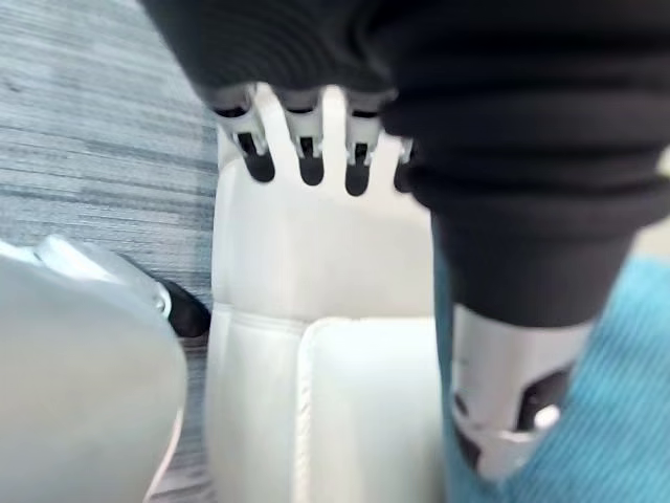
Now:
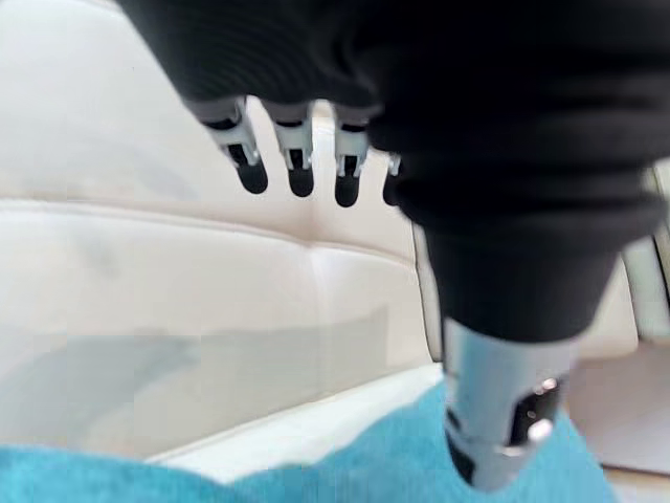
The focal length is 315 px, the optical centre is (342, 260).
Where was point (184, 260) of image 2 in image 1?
hidden
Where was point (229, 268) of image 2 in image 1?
hidden
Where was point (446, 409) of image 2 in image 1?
on the gripper
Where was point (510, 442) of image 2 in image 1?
on the gripper
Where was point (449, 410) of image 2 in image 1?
on the gripper
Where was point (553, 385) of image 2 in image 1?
on the gripper
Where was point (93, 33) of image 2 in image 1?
out of view
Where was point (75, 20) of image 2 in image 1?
out of view
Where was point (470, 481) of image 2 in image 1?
on the gripper
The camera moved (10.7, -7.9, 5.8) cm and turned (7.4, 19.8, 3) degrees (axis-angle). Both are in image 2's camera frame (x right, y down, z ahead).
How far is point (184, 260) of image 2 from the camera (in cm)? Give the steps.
Same point in image 1: hidden, so can't triangulate
Estimated depth ~ 28.6 cm
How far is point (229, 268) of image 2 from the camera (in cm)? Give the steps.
Same point in image 1: hidden, so can't triangulate
Estimated depth ~ 31.6 cm
